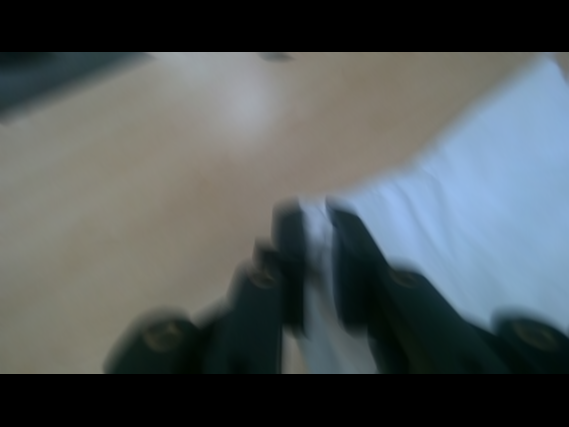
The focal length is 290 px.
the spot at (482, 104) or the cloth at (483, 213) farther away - the spot at (482, 104)
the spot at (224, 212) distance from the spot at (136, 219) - 62 mm
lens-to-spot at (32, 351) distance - 159 mm
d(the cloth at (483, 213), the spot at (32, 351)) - 286 mm
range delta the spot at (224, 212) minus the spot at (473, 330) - 150 mm
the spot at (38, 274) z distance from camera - 183 mm
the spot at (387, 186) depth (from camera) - 201 mm
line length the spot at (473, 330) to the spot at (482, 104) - 260 mm
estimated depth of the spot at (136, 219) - 202 mm
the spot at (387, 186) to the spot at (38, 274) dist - 235 mm
